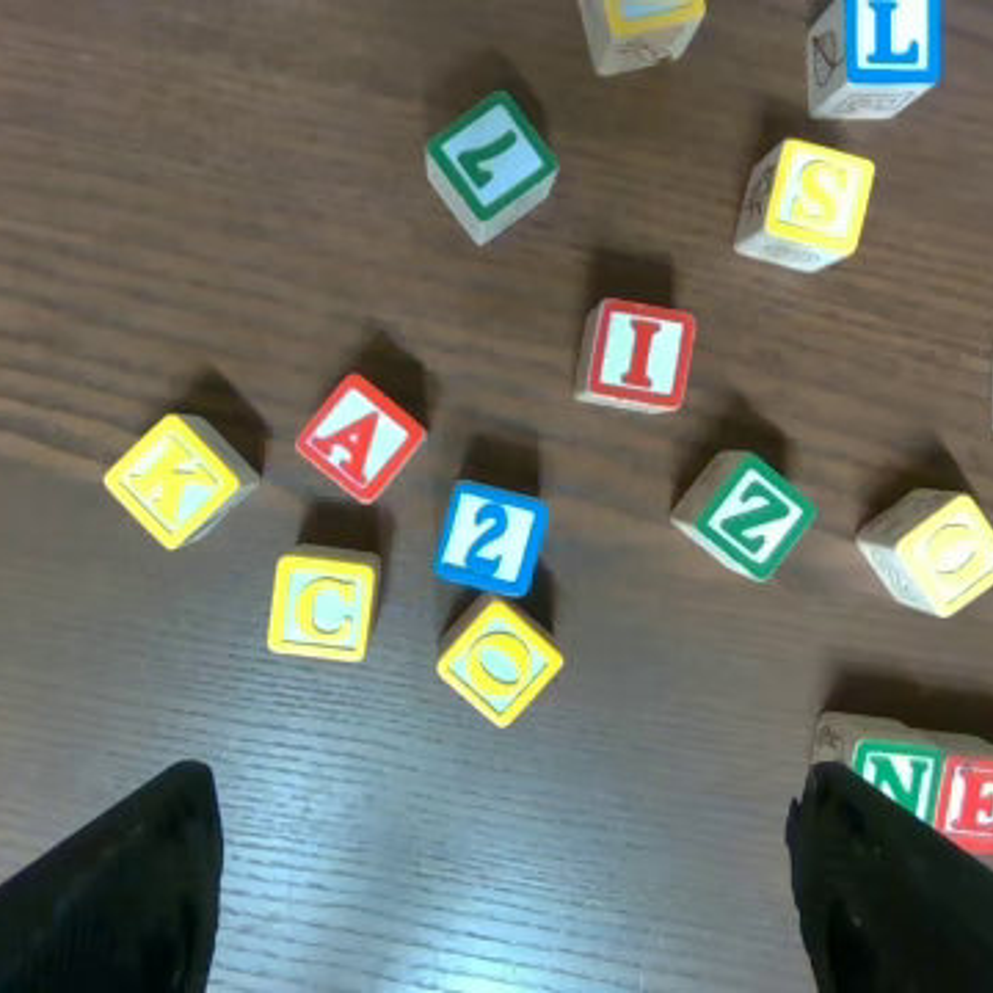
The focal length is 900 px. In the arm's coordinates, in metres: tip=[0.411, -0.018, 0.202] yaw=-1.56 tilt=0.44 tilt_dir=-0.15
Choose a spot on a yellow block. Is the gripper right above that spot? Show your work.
Yellow block: at (503, 657)
Going straight down, the gripper lands at: (448, 583)
Offset right in the image ≈ 0.017 m
Offset up in the image ≈ -0.020 m
Image right, in the arm's axes = (cos(yaw), sin(yaw)) = (cos(-1.56), sin(-1.56)) = (0.011, -1.000)
Image up, in the arm's axes = (-sin(yaw), cos(yaw)) = (1.000, 0.011)
Move = offset right · image right + offset up · image up = 0.017 · (0.011, -1.000) + (-0.020) · (1.000, 0.011) = (-0.020, -0.017) m
Target = tip + move = (0.411, -0.018) + (-0.020, -0.017) = (0.391, -0.035) m
Distance to move = √((-0.020)² + (-0.017)²) = 0.026 m
Lined up (within 0.02 m)? 0.026 ≥ 0.02, so no
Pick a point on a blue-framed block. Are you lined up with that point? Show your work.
Blue-framed block: at (473, 577)
Going straight down, the gripper lands at: (448, 583)
Offset right in the image ≈ 0.007 m
Offset up in the image ≈ 0.005 m
Image right, in the arm's axes = (cos(yaw), sin(yaw)) = (cos(-1.56), sin(-1.56)) = (0.011, -1.000)
Image up, in the arm's axes = (-sin(yaw), cos(yaw)) = (1.000, 0.011)
Move = offset right · image right + offset up · image up = 0.007 · (0.011, -1.000) + 0.005 · (1.000, 0.011) = (0.005, -0.007) m
Target = tip + move = (0.411, -0.018) + (0.005, -0.007) = (0.416, -0.025) m
Distance to move = √(0.005² + (-0.007)²) = 0.009 m
Lined up (within 0.02 m)? 0.009 < 0.02, so yes
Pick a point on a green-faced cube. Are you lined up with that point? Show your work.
Green-faced cube: at (489, 161)
Going straight down, the gripper lands at: (448, 583)
Offset right in the image ≈ 0.010 m
Offset up in the image ≈ 0.130 m
Image right, in the arm's axes = (cos(yaw), sin(yaw)) = (cos(-1.56), sin(-1.56)) = (0.011, -1.000)
Image up, in the arm's axes = (-sin(yaw), cos(yaw)) = (1.000, 0.011)
Move = offset right · image right + offset up · image up = 0.010 · (0.011, -1.000) + 0.130 · (1.000, 0.011) = (0.130, -0.009) m
Target = tip + move = (0.411, -0.018) + (0.130, -0.009) = (0.541, -0.027) m
Distance to move = √(0.130² + (-0.009)²) = 0.130 m
Lined up (within 0.02 m)? 0.130 ≥ 0.02, so no
